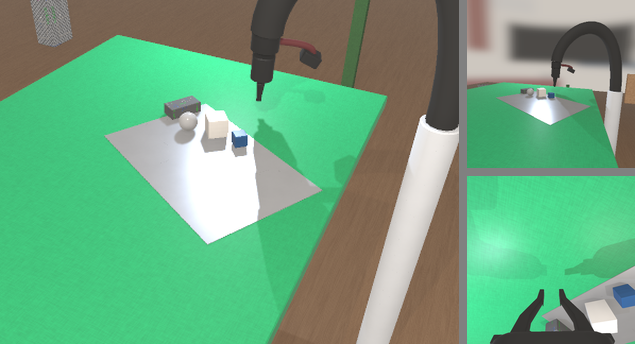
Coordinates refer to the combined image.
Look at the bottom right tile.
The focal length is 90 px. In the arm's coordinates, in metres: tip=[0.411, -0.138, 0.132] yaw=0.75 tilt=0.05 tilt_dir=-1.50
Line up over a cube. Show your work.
Cube: pixel (601, 317)
Spot straight below the gripper: (552, 275)
Offset right in the image ~ 0.088 m
Offset up in the image ~ -0.066 m
Image right, in the arm's axes = (cos(yaw), sin(yaw)) = (cos(0.75), sin(0.75)) = (0.732, 0.682)
Image up, in the arm's axes = (-sin(yaw), cos(yaw)) = (-0.682, 0.732)
Move = offset right * image right + offset up * image up = 0.088 * (0.732, 0.682) + (-0.066) * (-0.682, 0.732) = (0.109, 0.012) m
New position = tip + move = (0.411, -0.138) + (0.109, 0.012) = (0.520, -0.126) m
Distance to move = sqrt(0.109**2 + 0.012**2) = 0.110 m
Lined up before the move (within 0.02 m)? 0.110 >= 0.02, so no
